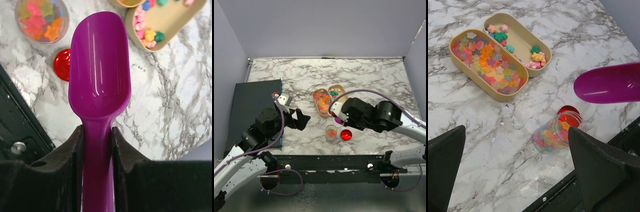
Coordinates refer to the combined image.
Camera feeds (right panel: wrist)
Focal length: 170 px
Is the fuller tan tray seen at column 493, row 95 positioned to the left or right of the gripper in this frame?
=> left
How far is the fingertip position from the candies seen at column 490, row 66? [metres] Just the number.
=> 0.309
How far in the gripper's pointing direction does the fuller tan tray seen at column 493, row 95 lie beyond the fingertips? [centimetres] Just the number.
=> 18.9
